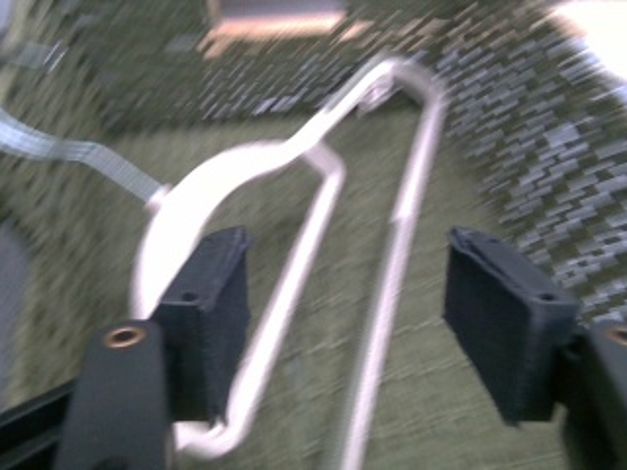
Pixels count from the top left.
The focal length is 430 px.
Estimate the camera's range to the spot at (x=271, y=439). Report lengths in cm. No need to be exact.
Estimated at 20 centimetres.
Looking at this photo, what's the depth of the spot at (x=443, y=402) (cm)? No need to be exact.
About 22 centimetres.
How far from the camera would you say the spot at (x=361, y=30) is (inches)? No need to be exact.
That's 11 inches.
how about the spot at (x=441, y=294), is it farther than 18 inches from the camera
no
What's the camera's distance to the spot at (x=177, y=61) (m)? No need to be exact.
Roughly 0.27 metres.
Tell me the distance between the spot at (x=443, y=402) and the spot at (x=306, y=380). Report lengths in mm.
Around 71 millimetres, point to point.
